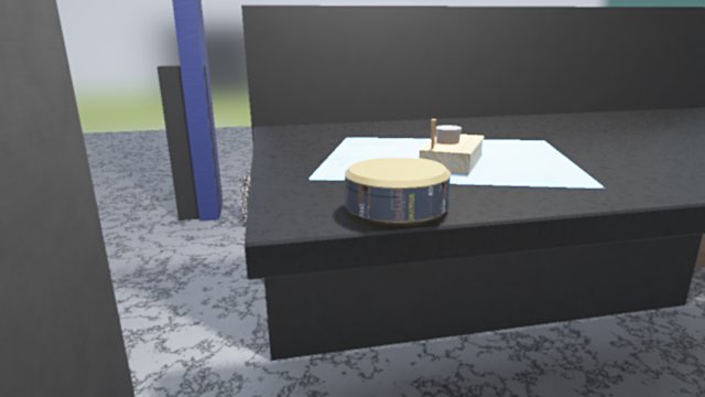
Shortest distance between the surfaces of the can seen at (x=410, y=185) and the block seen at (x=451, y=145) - 7.7 centimetres
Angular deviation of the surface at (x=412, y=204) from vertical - 0°
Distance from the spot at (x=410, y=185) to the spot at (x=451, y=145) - 18.9 centimetres
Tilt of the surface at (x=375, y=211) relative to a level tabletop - 90°
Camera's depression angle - 18°
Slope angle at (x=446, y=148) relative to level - 6°
